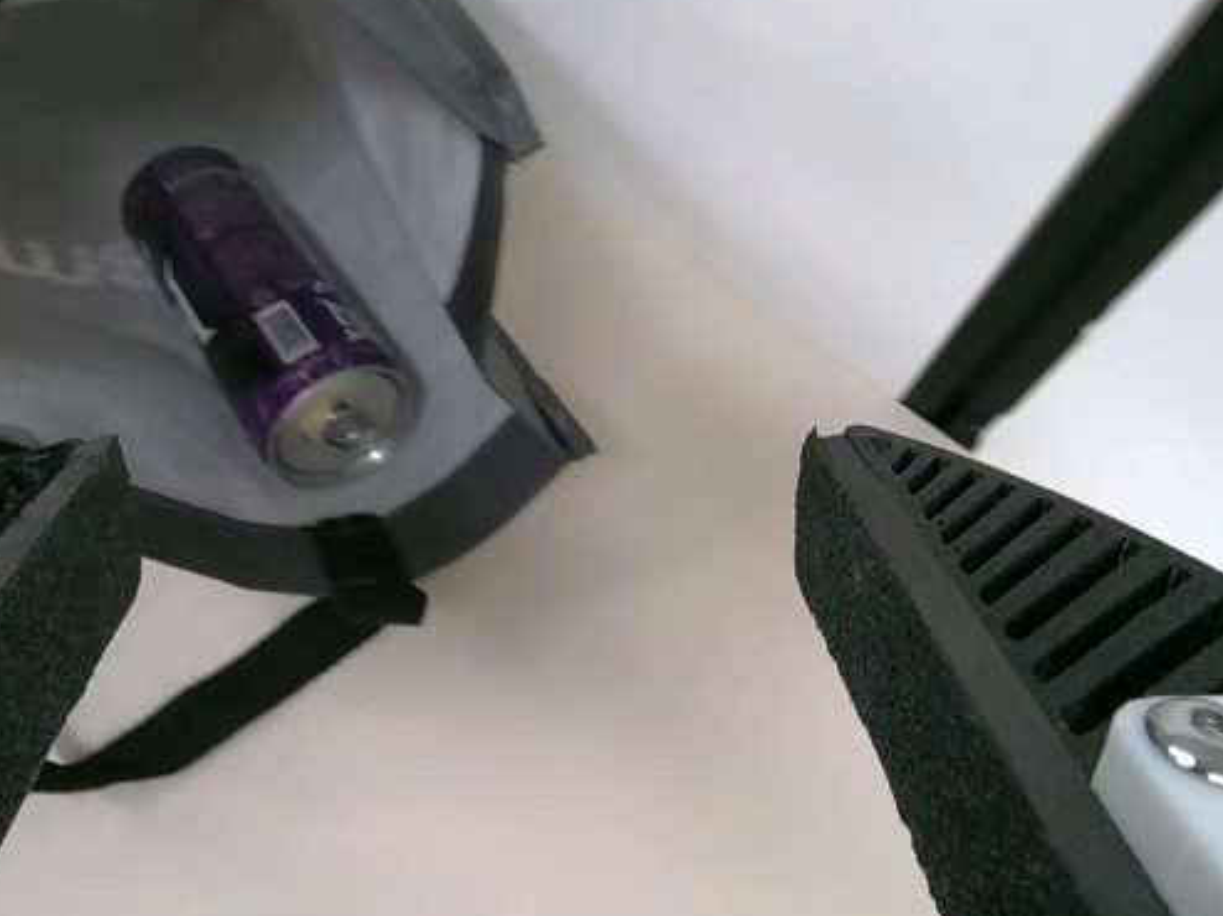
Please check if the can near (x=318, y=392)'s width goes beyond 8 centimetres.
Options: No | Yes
No
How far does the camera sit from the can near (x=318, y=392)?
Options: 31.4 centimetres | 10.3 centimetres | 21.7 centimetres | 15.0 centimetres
31.4 centimetres
